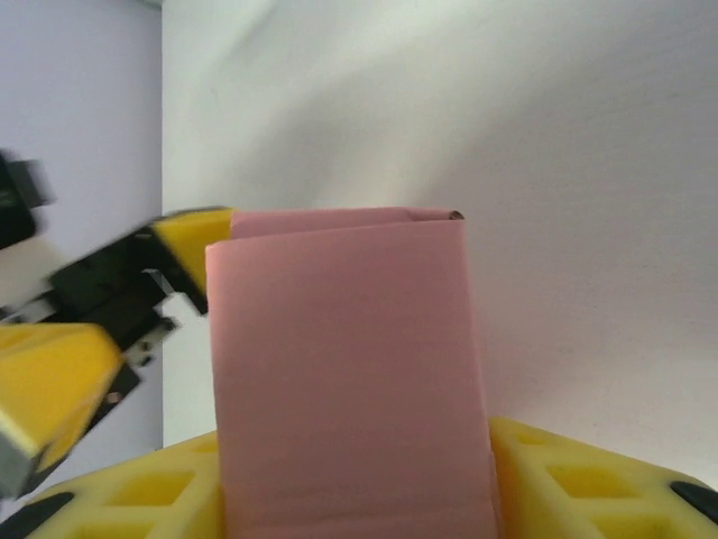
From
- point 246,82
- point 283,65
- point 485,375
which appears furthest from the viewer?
point 246,82

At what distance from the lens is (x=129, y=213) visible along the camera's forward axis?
641 mm

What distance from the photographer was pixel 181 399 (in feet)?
1.93

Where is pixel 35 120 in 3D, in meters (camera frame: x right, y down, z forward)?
(-0.432, -0.197, 0.574)

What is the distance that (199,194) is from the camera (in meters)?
0.51

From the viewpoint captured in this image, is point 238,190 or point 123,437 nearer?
point 238,190

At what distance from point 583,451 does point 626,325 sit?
0.09 metres

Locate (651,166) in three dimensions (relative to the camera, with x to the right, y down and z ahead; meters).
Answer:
(0.093, -0.033, 0.139)

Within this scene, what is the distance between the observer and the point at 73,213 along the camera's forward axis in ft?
1.97

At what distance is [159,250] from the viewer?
21.3cm

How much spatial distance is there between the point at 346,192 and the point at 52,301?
16.3 centimetres

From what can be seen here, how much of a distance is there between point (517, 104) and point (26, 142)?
0.65 metres

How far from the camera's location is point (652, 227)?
0.14m

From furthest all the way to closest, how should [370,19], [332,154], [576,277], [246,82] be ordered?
[246,82], [332,154], [370,19], [576,277]

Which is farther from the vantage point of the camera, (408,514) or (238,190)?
(238,190)

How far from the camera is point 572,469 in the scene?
0.07 meters

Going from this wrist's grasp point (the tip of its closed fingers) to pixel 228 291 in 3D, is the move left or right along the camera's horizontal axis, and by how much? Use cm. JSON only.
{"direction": "left", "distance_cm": 2.2}

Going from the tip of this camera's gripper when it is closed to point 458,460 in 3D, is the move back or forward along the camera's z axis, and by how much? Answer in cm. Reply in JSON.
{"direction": "back", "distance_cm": 2.5}

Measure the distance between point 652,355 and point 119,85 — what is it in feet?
2.40

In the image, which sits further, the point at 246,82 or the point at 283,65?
the point at 246,82

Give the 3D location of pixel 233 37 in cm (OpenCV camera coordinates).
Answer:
(-12.2, -22.1, 41.6)

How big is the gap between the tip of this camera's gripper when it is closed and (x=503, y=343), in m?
0.11

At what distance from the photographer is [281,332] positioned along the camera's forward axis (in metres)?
0.07

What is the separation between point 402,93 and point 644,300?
6.03 inches

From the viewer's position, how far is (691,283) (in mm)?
131

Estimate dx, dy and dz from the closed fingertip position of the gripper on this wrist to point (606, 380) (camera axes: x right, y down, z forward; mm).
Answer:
(84, 3, 57)
